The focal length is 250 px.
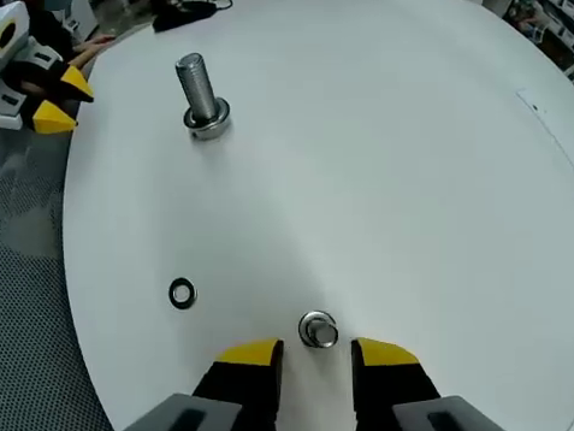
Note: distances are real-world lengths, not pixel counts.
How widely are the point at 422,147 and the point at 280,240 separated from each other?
0.455 feet

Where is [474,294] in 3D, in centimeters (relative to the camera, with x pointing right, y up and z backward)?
(12.9, -5.3, -13.4)

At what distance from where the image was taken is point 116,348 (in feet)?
0.428

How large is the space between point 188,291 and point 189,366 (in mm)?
48

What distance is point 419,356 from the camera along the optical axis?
0.400 ft

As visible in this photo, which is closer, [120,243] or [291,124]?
[120,243]

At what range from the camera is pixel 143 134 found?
0.675 feet

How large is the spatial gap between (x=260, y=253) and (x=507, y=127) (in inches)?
11.88

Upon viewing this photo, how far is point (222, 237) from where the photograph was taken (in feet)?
0.524

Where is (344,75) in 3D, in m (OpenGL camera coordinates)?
(0.055, 0.142, -0.224)

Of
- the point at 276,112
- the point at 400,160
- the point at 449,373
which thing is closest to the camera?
the point at 449,373

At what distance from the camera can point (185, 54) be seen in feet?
0.864

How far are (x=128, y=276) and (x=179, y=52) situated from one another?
0.944 feet

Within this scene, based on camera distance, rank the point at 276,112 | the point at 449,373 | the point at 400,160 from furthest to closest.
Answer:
the point at 276,112, the point at 400,160, the point at 449,373

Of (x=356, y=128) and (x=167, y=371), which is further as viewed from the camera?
(x=356, y=128)

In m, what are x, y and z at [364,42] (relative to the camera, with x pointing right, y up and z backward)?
(0.091, 0.220, -0.256)

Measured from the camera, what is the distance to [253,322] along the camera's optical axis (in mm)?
138

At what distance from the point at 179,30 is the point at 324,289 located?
0.433 m

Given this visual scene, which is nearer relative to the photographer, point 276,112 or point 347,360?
point 347,360

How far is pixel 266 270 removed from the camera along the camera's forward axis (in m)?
0.150

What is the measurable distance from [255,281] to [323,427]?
3.94 inches

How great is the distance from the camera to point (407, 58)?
0.243 meters

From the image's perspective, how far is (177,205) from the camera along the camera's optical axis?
0.562 feet
